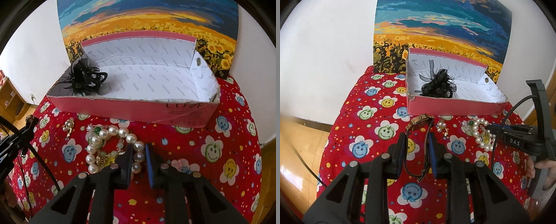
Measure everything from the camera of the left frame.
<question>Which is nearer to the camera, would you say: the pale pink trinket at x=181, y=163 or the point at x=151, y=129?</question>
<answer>The pale pink trinket at x=181, y=163</answer>
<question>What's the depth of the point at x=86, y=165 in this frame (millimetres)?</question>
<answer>120 millimetres</answer>
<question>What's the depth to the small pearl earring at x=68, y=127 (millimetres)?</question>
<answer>152 millimetres</answer>
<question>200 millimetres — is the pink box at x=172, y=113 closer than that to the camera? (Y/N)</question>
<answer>Y</answer>
